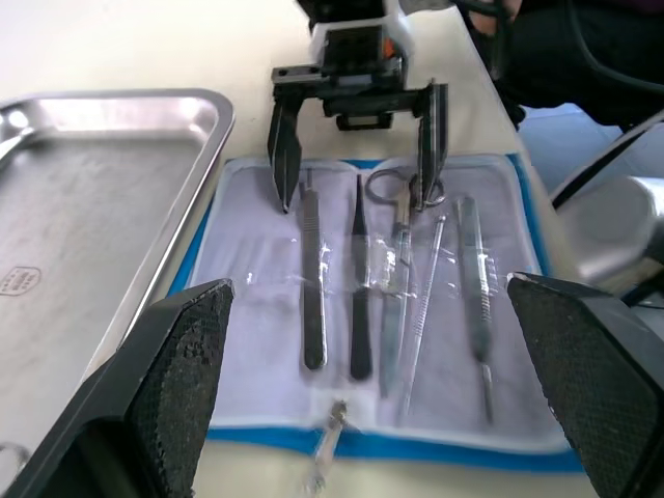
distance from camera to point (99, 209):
0.26 m.
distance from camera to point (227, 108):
0.28 m.
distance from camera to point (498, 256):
0.20 m.
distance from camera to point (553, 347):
0.08 m.
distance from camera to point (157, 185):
0.27 m.
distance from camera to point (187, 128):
0.29 m.
